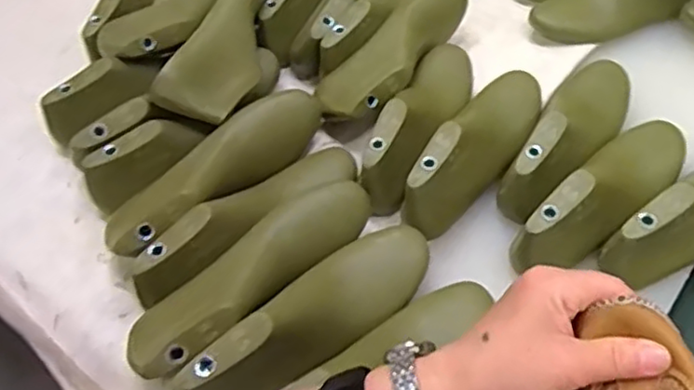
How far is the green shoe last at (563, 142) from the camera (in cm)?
73.6
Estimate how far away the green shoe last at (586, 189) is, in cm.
67.7
